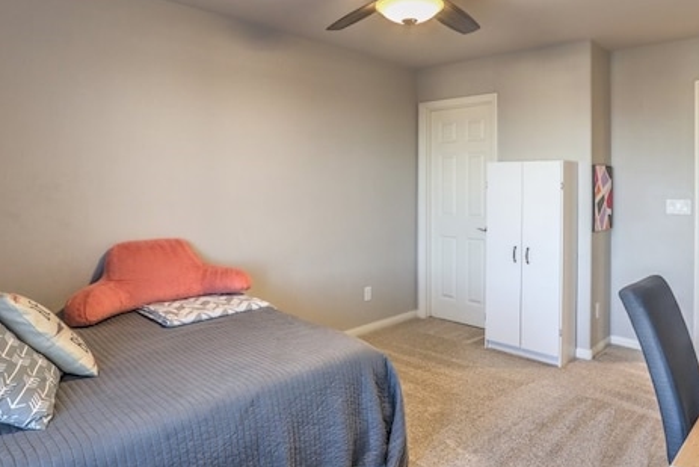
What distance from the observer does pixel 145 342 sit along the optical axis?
2157mm

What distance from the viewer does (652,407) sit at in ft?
9.36

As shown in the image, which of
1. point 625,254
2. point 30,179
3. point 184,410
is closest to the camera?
point 184,410

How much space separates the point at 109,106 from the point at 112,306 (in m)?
1.12

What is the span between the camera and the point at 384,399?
6.84ft

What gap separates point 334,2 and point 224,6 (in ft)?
2.32

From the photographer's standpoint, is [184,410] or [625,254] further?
[625,254]

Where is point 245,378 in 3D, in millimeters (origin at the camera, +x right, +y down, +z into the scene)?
(-366, 508, 1753)

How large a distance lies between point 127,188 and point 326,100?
168 centimetres

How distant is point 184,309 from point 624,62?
3727 millimetres

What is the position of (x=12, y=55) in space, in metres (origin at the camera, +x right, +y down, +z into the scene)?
(-1.68, -0.89, 2.39)

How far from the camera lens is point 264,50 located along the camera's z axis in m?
3.37

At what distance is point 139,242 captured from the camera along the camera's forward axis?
2.83 m

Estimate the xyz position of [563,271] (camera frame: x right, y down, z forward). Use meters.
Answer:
(1.56, 0.27, 3.49)

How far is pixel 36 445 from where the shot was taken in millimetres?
1344

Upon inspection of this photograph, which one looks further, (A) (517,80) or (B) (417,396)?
(A) (517,80)

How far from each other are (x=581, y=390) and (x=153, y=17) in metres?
3.52

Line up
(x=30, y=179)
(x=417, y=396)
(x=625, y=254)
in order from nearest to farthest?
(x=30, y=179)
(x=417, y=396)
(x=625, y=254)

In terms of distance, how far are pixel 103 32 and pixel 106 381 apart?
1.96 metres

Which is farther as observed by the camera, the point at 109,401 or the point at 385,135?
the point at 385,135

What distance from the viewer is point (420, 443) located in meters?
2.49

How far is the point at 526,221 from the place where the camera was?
3606 mm

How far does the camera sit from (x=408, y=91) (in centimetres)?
453
